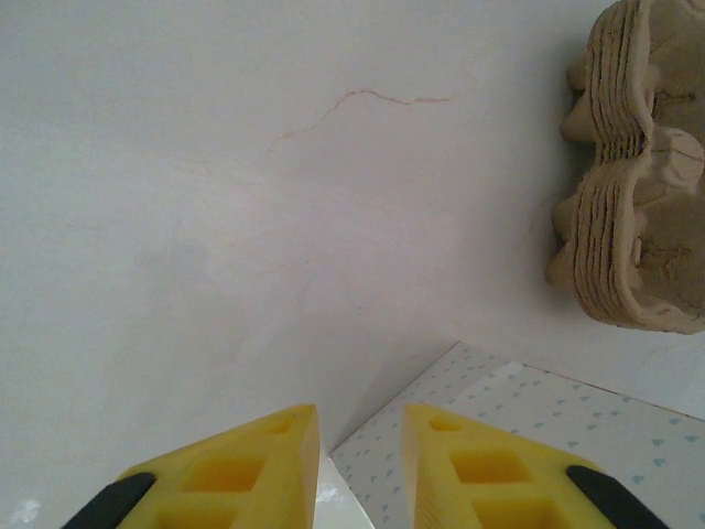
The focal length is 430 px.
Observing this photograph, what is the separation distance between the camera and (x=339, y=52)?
0.838 feet

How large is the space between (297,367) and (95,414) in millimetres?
102

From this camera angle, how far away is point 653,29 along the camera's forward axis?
0.914ft

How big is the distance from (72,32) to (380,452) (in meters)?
0.26

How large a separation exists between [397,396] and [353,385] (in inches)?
1.23

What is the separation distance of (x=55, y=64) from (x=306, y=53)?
12.6 cm

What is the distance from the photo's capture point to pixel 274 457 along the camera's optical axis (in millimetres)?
68

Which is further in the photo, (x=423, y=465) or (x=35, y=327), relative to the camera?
(x=35, y=327)

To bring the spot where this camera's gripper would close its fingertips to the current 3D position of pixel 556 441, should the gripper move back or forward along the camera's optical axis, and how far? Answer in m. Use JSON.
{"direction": "forward", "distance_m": 0.076}

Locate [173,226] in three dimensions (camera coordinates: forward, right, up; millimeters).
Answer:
(222, -92, 19)

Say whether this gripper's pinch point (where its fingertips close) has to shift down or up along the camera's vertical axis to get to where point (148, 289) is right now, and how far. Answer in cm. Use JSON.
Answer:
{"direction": "up", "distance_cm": 2.2}

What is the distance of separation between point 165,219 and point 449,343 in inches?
7.35

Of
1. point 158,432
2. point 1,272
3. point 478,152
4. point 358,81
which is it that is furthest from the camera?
point 478,152

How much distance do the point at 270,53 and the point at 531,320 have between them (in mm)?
245

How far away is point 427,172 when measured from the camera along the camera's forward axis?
0.28 m

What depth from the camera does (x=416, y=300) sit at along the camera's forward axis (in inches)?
10.81

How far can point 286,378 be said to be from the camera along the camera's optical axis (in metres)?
0.24

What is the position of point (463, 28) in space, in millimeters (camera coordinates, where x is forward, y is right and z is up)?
(288, 74, 158)

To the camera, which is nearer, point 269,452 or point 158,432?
point 269,452

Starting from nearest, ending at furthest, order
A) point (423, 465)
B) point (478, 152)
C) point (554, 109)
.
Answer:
point (423, 465) → point (478, 152) → point (554, 109)

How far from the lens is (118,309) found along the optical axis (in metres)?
0.21

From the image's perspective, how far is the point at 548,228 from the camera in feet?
1.03

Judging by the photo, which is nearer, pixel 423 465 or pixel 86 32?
pixel 423 465

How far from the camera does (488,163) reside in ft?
0.97

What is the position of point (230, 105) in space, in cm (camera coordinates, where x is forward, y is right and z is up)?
(23.2, -6.6, 8.5)

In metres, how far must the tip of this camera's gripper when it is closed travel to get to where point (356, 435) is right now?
0.17

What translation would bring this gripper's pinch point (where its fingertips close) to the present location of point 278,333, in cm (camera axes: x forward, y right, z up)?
(14.8, -4.3, -0.4)
